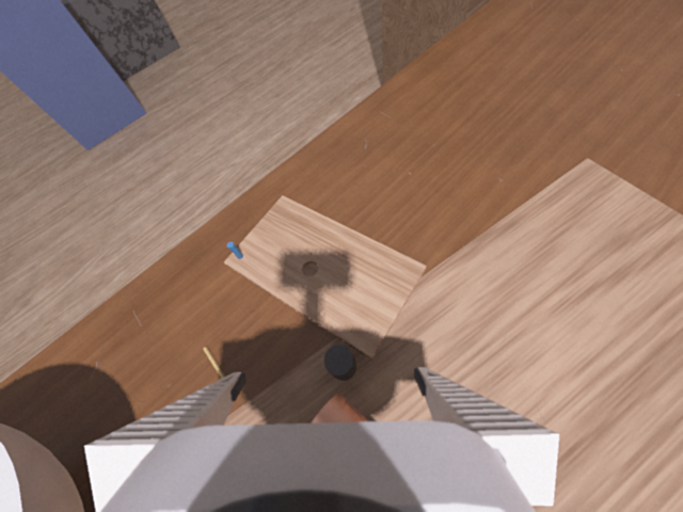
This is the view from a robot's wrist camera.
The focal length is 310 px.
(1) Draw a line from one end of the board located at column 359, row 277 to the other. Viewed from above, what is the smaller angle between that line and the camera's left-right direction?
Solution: 34°
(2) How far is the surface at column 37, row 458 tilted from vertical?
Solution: 16°
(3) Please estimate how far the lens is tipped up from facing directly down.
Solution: 29°
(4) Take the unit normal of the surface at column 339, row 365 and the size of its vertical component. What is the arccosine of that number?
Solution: 0°
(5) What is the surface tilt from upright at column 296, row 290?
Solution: 90°
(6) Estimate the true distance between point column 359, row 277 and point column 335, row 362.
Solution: 8 cm
